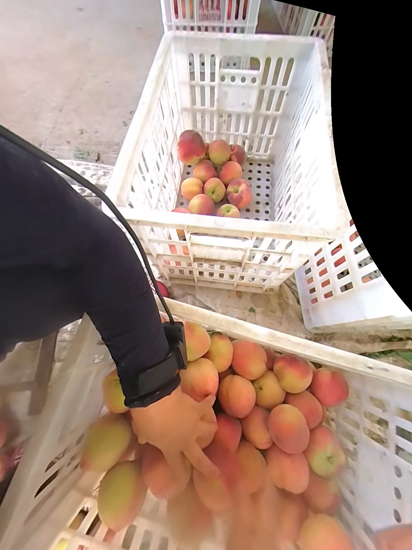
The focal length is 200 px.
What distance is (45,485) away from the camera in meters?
0.268

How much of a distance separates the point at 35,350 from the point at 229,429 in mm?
524

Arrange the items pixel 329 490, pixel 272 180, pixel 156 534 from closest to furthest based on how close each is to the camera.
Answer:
pixel 156 534 < pixel 329 490 < pixel 272 180

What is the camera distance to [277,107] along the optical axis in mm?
574

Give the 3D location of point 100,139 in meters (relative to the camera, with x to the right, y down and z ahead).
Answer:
(-0.412, -0.525, 0.796)

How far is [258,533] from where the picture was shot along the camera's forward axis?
223mm

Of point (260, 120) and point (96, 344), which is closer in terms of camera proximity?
point (96, 344)

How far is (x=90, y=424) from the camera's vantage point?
343 millimetres

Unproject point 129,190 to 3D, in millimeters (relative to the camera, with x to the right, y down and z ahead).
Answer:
(-132, -145, 351)

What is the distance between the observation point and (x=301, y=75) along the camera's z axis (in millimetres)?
501

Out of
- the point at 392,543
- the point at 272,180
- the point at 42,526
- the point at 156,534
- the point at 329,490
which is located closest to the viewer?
the point at 392,543

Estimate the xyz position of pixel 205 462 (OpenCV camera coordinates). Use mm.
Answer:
(-1, 265, 289)

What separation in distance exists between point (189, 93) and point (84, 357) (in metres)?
0.710

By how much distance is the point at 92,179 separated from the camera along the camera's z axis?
684 millimetres

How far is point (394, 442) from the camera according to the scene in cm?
31.2

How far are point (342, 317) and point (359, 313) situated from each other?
0.162 feet

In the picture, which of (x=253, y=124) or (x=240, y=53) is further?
(x=253, y=124)

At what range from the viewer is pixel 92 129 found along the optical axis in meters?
0.780

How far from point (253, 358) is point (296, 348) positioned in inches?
6.59

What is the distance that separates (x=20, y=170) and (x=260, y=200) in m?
0.637

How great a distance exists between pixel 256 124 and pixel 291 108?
0.103 m

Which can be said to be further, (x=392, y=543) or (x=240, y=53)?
(x=240, y=53)

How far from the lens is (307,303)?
54.6cm
